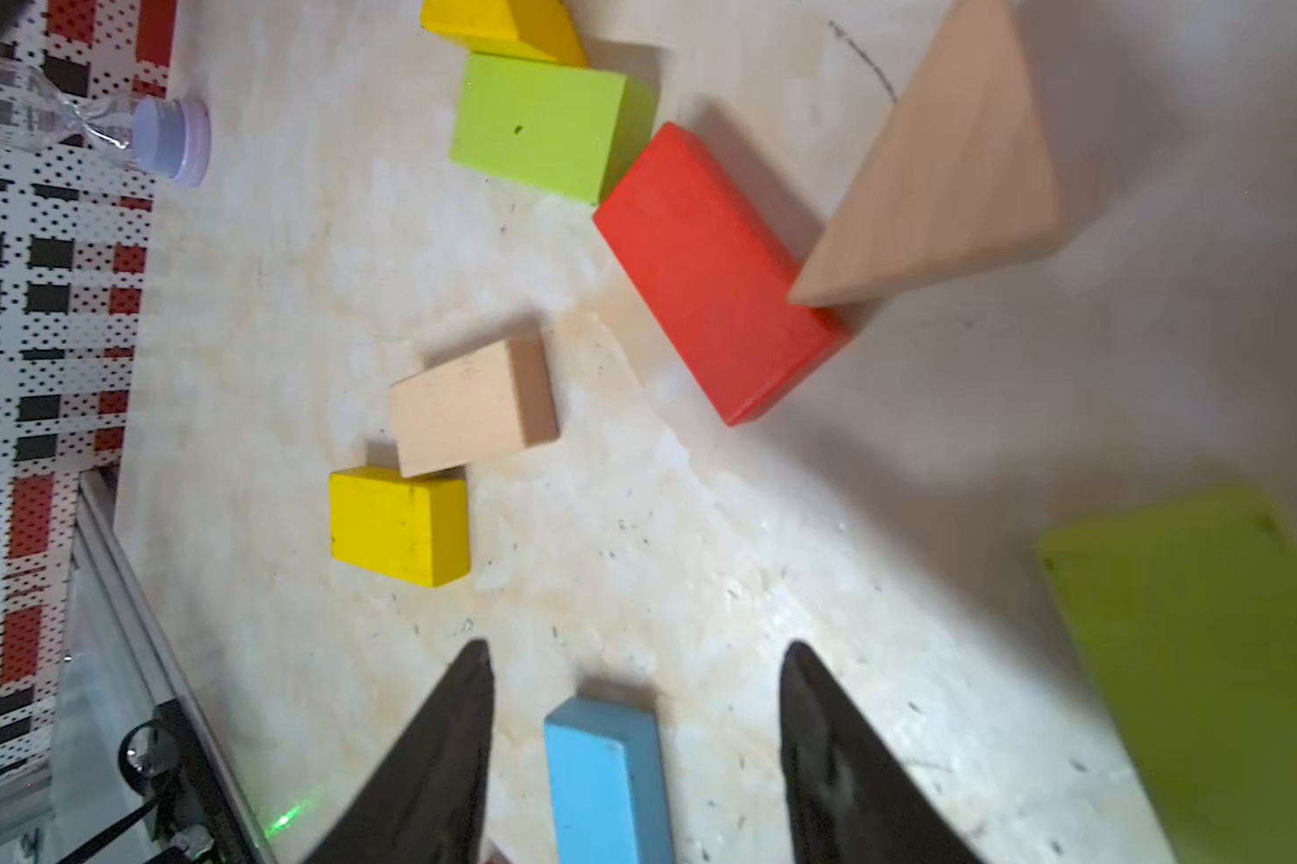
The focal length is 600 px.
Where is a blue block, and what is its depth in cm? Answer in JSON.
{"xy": [607, 786], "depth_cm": 14.8}
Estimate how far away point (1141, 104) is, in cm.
9.9
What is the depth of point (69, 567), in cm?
47.6
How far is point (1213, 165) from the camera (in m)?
0.094
